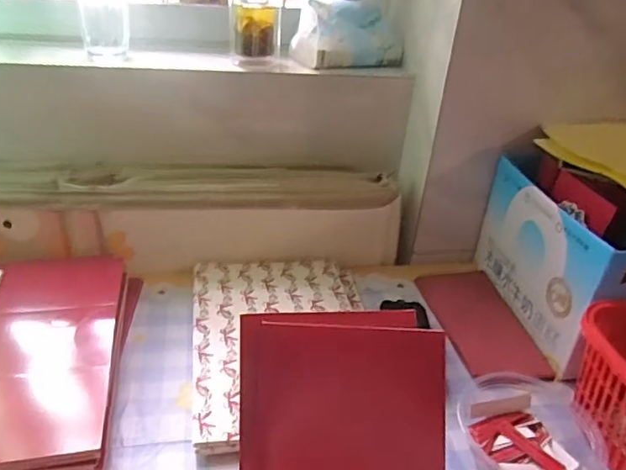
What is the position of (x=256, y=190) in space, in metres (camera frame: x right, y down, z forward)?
(-0.072, -0.057, 0.682)

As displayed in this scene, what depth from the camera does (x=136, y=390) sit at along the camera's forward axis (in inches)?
19.66

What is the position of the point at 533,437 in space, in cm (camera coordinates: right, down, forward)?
(19.1, 17.5, 46.5)

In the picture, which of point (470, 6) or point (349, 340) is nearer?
point (349, 340)

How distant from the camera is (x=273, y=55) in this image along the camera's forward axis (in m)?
0.691

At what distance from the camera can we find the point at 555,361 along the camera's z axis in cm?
55.8

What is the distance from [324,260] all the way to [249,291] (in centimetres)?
11.8

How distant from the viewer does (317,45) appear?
669 millimetres

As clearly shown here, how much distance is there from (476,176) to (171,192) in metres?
0.382

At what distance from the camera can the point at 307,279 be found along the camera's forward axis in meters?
0.646

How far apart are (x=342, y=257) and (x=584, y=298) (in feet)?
0.954

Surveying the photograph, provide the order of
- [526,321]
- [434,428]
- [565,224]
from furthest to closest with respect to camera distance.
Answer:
[526,321] → [565,224] → [434,428]

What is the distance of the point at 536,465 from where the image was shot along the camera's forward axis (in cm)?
43.9

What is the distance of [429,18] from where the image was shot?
63.6 centimetres

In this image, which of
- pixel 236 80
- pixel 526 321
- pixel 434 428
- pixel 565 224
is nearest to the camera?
pixel 434 428

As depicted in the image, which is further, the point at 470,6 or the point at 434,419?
the point at 470,6

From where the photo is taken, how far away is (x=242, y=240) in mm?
682

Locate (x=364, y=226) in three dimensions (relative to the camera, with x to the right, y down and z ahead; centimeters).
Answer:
(6.5, -1.1, 68.4)

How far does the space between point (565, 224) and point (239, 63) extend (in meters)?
0.433

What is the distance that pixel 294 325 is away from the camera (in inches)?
10.15

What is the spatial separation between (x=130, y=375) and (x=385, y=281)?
1.073 ft

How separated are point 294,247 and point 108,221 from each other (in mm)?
230
